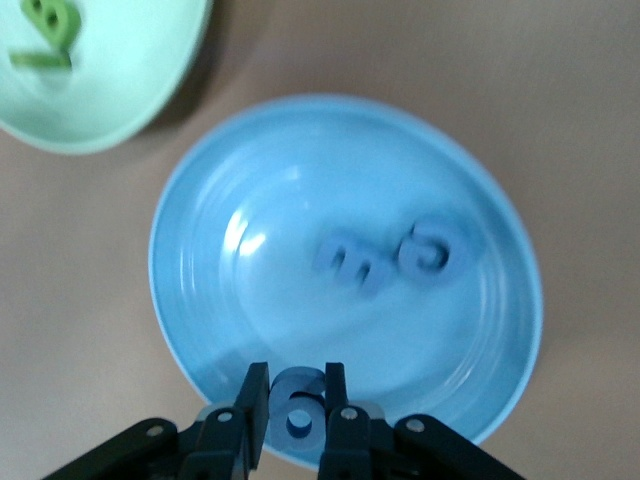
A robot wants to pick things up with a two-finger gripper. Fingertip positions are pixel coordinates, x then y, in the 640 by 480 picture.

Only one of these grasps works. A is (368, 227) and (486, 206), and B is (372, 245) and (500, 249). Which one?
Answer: B

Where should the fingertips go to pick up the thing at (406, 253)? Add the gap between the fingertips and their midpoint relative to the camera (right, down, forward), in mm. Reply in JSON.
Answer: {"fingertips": [[376, 258], [497, 245]], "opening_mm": 57, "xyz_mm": [54, 5, 186]}

